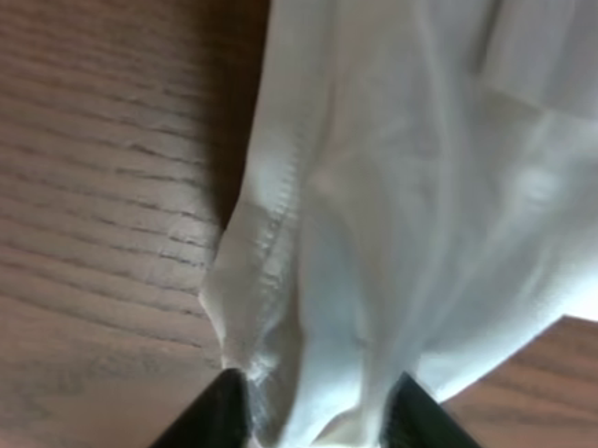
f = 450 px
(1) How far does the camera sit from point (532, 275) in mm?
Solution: 90
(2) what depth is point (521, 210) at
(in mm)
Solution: 87
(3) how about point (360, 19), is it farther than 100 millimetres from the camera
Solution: no
